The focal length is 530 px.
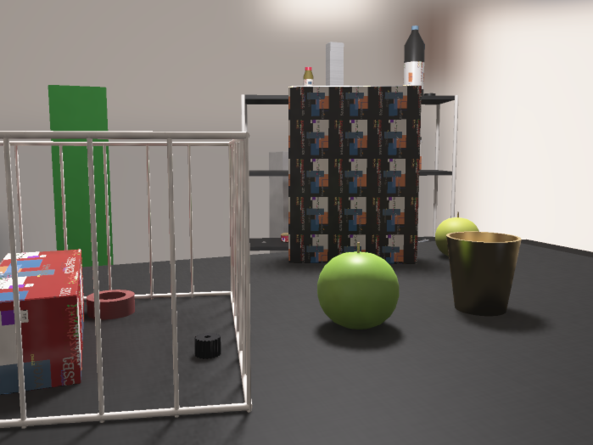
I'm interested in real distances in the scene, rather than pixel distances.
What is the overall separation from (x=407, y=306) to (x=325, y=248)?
0.249 metres

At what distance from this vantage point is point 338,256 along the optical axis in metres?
0.524

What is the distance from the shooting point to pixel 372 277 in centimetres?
49.5

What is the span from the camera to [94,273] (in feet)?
1.081

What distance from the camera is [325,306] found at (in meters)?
0.512

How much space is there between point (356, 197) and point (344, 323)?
34.6 cm

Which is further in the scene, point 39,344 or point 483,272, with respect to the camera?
point 483,272

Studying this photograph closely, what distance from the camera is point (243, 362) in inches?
15.88

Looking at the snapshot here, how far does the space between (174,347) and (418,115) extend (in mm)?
583

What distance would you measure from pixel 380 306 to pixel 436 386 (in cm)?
11.1

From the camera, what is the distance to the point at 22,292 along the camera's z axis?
397 millimetres

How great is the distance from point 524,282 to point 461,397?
1.275 feet

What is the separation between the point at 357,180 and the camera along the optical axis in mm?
818

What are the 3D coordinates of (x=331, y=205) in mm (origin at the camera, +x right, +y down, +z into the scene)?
(54, -27, 825)

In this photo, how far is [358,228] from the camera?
82.8 centimetres

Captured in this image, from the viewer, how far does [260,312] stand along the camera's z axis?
1.907 ft

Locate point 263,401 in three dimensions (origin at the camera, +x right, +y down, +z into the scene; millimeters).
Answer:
(-23, 126, 373)

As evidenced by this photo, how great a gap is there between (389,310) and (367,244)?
330 mm

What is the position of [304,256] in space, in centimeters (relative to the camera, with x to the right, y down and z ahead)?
(1.4, 5.3, 83.7)
